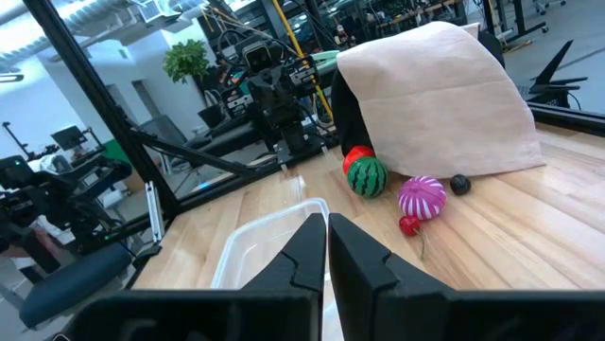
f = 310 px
Laying a cloth over one half of the frame, left or right, which half leaves the magenta striped ball @ 422,197 uncovered?
Answer:
left
Compared with the spot now at the image centre, does the small red cherry @ 407,224 slip out of the picture earlier or later when the camera turns right?
Answer:
later
Would you agree or disagree with calling it a mistake to say the small dark ball @ 459,185 is right of the gripper from the camera's view?
Answer:
disagree
